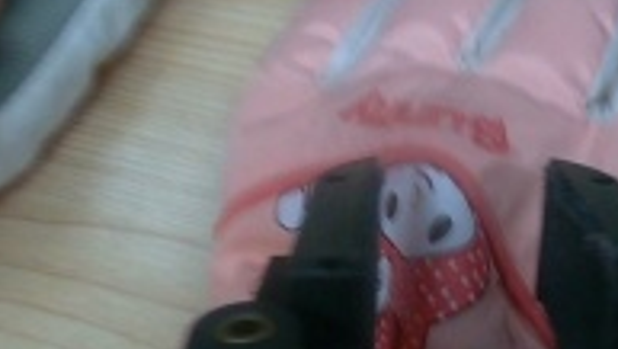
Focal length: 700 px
Query: At what distance from the camera does the pink glove seen at (469,206) appear, in centimeters? Round it. Tell me briefly.
Result: Roughly 11 cm.
Query: Looking at this photo, what's the depth of the spot at (456,216), in centimeters? Round it. Tell me briefly.
Result: Roughly 11 cm.
Query: Guess how far the spot at (504,17) is from the lens. Give it in centimeters. Round it. Tell me briefly.
Result: 16 cm or so.
Query: What depth does the camera see the spot at (129,56) at, in centimeters? Round it. Answer in a sentence.
Result: The spot at (129,56) sits about 19 cm away.
Query: Relative to the camera, is the spot at (465,171) nearer than the spot at (395,56)? (Y/N)
Result: Y
Query: how far apart the spot at (456,216) and the spot at (395,56)
Give it in centimeters. Round it. Tell me briefly.
Result: Estimated: 5 cm.
Query: Less than 41 cm between the lens and the spot at (196,100)? (Y/N)
Result: Y
Query: Report the point-to-point distance between the pink glove seen at (469,206) and the spot at (504,17). Give it in centimeters. Round it. Answer in a sentence.
Result: The distance is about 7 cm.
